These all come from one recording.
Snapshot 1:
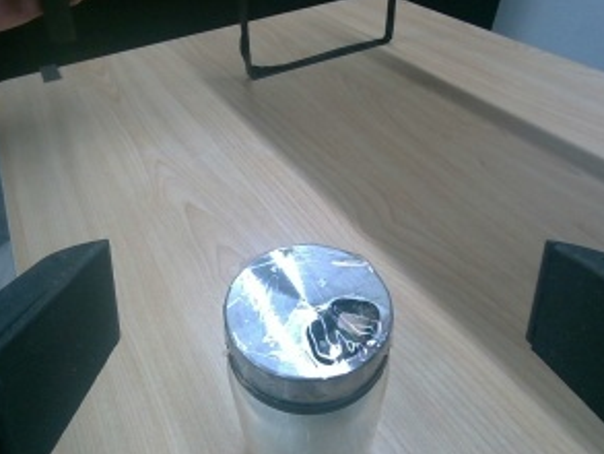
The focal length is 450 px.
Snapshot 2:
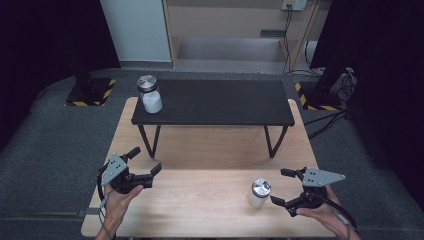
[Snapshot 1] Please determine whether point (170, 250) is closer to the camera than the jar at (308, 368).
No.

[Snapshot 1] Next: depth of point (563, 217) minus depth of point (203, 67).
-23.6 cm.

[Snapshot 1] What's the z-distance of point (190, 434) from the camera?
23.2 cm.

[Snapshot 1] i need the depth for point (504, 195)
38.5 cm.

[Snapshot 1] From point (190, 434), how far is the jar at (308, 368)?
12.8 cm.

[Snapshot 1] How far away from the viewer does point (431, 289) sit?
30.6 cm.

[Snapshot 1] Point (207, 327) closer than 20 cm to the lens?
No.

